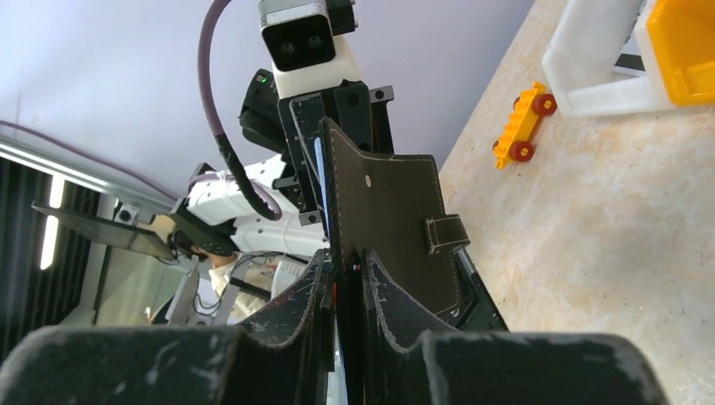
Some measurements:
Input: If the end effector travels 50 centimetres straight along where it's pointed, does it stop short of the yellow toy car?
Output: no
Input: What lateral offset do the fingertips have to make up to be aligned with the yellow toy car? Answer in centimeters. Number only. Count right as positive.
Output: +22.9
